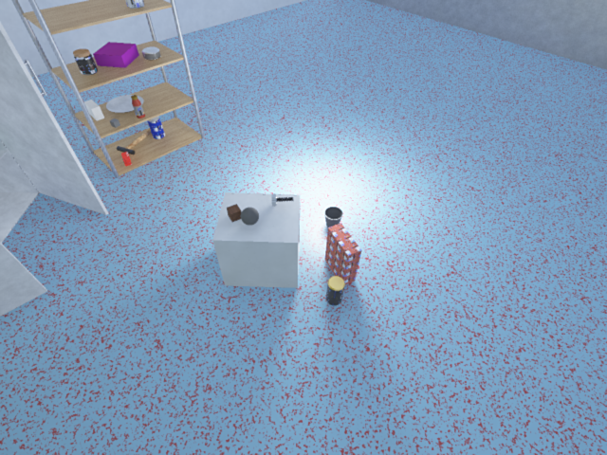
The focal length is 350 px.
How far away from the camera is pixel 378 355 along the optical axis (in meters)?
1.255

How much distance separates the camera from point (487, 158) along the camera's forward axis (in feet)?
6.803

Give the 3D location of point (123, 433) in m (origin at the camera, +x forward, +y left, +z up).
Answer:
(1.075, 0.558, -0.640)

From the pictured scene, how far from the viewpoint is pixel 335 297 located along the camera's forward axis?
4.378 feet

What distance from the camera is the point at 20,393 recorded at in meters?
1.145

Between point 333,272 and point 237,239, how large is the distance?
0.474m

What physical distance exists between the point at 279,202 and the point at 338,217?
419mm

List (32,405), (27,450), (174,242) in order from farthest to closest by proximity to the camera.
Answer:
(174,242)
(32,405)
(27,450)

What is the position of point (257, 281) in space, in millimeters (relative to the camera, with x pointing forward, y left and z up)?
(1410, 187, -218)

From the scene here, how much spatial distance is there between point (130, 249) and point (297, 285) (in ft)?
2.550

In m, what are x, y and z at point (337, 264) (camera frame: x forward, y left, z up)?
(1.425, -0.139, -0.154)

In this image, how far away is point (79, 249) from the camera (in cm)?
155.2

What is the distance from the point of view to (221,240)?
1224 mm

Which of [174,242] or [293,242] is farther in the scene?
[174,242]

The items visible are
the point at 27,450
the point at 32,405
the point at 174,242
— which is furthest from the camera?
the point at 174,242

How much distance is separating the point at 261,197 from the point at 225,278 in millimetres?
357

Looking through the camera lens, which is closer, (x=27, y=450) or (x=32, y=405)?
(x=27, y=450)

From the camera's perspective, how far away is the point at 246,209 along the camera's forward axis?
123.7 cm

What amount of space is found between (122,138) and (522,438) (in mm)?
2393

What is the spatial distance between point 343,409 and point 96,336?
3.061ft

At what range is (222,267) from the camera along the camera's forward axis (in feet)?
4.417

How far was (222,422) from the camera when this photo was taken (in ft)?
3.613

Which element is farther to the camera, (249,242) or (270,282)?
(270,282)
